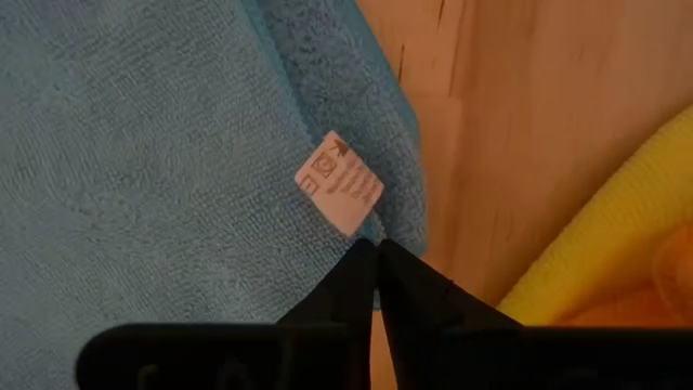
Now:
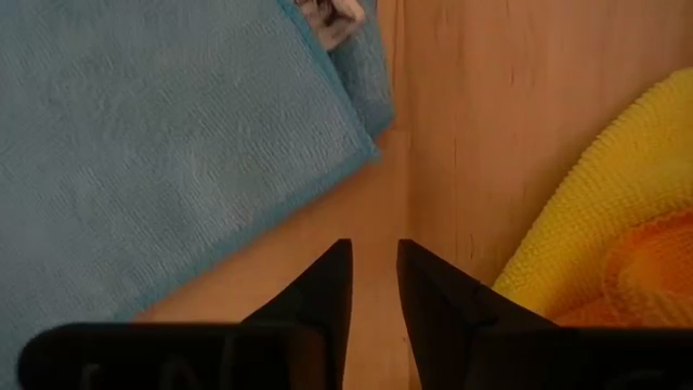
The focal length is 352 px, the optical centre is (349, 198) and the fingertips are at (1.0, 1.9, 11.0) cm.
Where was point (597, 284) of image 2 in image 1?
[647, 276]
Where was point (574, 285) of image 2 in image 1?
[617, 278]
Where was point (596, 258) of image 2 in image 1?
[647, 249]
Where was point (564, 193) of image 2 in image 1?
[617, 183]
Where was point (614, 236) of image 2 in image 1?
[673, 227]
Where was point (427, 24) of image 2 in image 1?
out of view
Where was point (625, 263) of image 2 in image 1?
[686, 254]
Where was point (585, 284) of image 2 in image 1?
[631, 276]
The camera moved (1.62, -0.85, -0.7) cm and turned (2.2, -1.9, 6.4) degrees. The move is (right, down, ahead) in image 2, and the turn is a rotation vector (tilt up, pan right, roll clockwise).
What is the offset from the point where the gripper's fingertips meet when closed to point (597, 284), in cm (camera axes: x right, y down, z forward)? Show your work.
In image 1: (647, 276)
Lens distortion: small
Corrected for the turn = (647, 276) rotated by (-2.2, 1.9, -6.4) degrees = (678, 257)
Disparity in x = 678 − 597 = 81 px
Pixels from centre = 678 − 349 = 329 px
Depth = (focal length × move right − pixels from centre × move ahead) / disparity = (352 × 1.62 − 329 × (-0.7)) / 81 = (570.24 − (-230.3)) / 81 = 800.54 / 81 = 9.9 cm
Right of the camera ≈ 7.1 cm
Down from the camera ≈ 2.5 cm
From the fingertips = (right, down, depth) − fingertips = (7.1, 2.5, 9.9) − (1.0, 1.9, 11.0) = (6.1, 0.6, -1.1) cm
Between the fingers? no
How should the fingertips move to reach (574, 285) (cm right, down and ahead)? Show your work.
In image 1: (617, 278)
Lens distortion: small
Corrected for the turn = (617, 278) rotated by (-2.2, 1.9, -6.4) degrees = (647, 262)
Disparity in x = 647 − 574 = 73 px
Pixels from centre = 647 − 349 = 298 px
Depth = (focal length × move right − pixels from centre × move ahead) / disparity = (352 × 1.62 − 298 × (-0.7)) / 73 = (570.24 − (-208.6)) / 73 = 778.84 / 73 = 10.7 cm
Right of the camera = (x − centre x) × depth / focal length = (574 − 349) × 10.7 / 352 = 6.8 cm
Down from the camera = (y − centre y) × depth / focal length = (285 − 198) × 10.7 / 352 = 2.6 cm
From the fingertips = (right, down, depth) − fingertips = (6.8, 2.6, 10.7) − (1.0, 1.9, 11.0) = (5.8, 0.7, -0.3) cm
Between the fingers? no
